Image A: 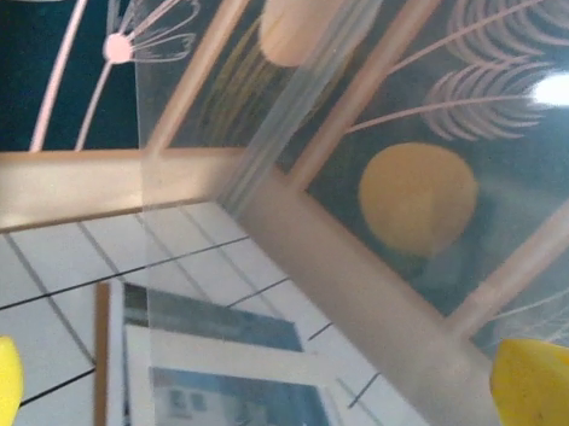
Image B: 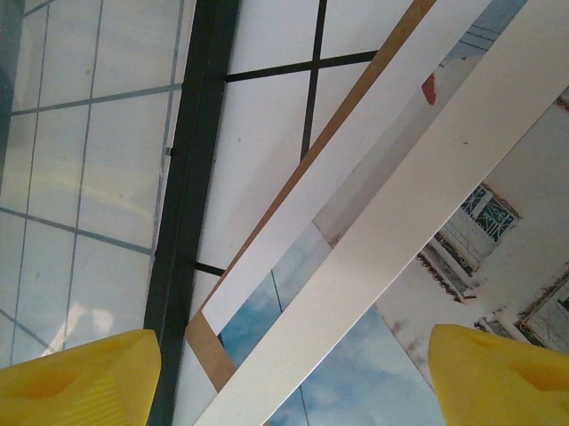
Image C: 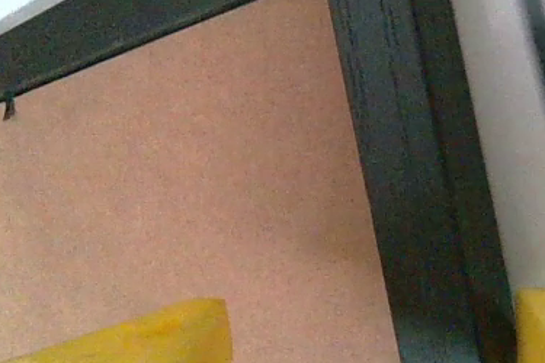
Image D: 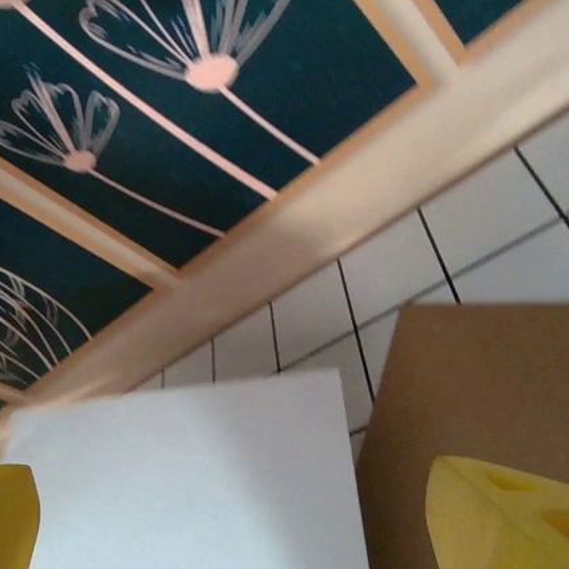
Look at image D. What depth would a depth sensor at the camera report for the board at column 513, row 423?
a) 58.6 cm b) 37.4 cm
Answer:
b) 37.4 cm
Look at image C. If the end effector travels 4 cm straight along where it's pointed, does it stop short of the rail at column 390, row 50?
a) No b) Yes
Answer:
a) No
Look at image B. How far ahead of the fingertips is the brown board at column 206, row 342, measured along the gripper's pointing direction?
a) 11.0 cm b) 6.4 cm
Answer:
b) 6.4 cm
